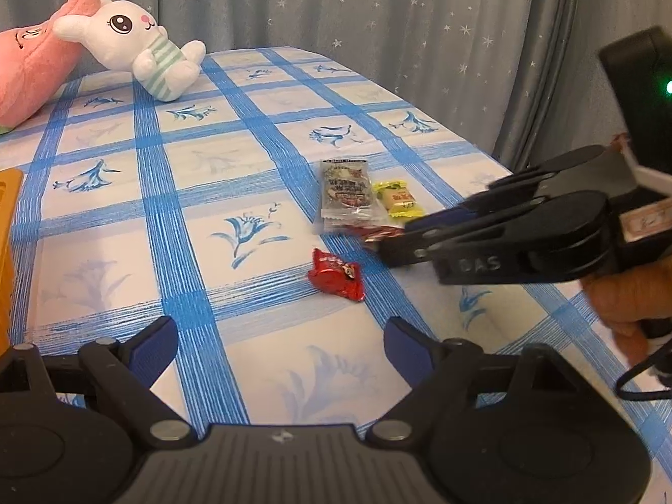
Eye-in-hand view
<question>To check whether a tray fits between them, you run a ruler from the white bunny plush at <139, 43> toward the yellow candy at <397, 199>. Which way in the picture does it point, right or left?</question>
<answer>right</answer>
<question>With a horizontal ruler's zero at the left edge of the photo, which has the larger reading, the pink plush at <18, 84> or the small red candy at <336, 275>?</question>
<answer>the small red candy</answer>
<question>With the origin at the pink plush at <18, 84> and x increasing to the left in the image, is the white bunny plush at <139, 43>'s x coordinate positive or negative?</question>
<answer>negative</answer>
<question>Calling sorted(objects, key=lambda o: o.y) on pixel coordinates with y pointing down, which is first, the small red candy at <336, 275> or the white bunny plush at <139, 43>?</question>
<answer>the white bunny plush</answer>
<question>Suppose both were swapped for identical balls at the same spots. Which ball would appear tinier, the small red candy at <336, 275> or the white bunny plush at <139, 43>?</question>
<answer>the white bunny plush</answer>
